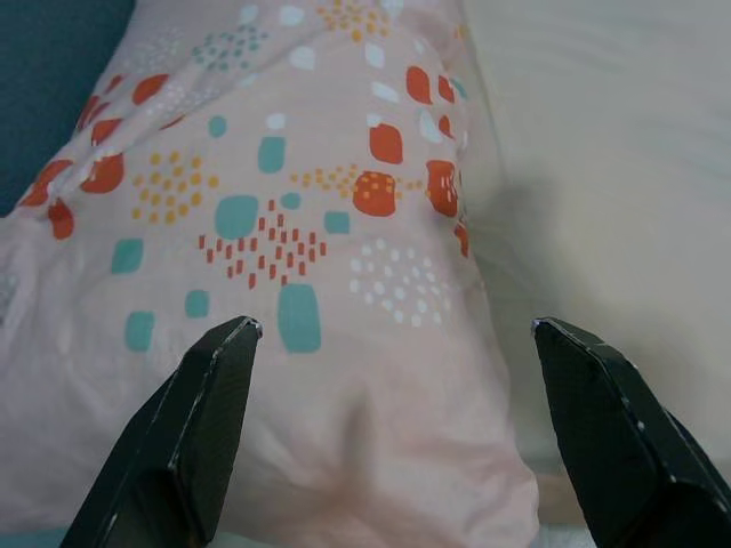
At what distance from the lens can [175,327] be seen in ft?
0.863

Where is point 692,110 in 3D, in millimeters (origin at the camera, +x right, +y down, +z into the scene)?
(320, -158, 449)

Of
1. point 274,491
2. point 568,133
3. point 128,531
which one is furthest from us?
point 568,133

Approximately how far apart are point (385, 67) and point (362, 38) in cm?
2.9

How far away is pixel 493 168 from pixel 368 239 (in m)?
0.223

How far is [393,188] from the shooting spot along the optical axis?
1.005ft

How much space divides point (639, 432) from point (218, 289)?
0.232 m

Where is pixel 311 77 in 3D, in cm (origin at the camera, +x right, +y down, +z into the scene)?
(-3.7, -13.7, 32.6)

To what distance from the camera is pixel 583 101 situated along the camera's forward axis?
47.8cm

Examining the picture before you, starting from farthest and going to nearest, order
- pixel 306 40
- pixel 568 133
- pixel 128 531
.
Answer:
1. pixel 568 133
2. pixel 306 40
3. pixel 128 531

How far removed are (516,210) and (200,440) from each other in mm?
391

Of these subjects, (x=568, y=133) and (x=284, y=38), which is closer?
(x=284, y=38)

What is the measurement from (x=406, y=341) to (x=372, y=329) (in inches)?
0.82

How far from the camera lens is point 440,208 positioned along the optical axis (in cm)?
32.0

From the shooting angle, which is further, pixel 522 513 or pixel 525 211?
pixel 525 211

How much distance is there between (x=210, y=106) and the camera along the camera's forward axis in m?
0.317

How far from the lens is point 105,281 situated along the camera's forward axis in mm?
285

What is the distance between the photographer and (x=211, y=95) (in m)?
0.324

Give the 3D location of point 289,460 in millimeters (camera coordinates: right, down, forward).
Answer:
(-40, 101, 249)

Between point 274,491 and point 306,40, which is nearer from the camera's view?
point 274,491

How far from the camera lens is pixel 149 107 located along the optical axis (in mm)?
331

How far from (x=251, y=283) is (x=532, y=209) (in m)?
0.273

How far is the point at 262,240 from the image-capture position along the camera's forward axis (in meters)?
0.277
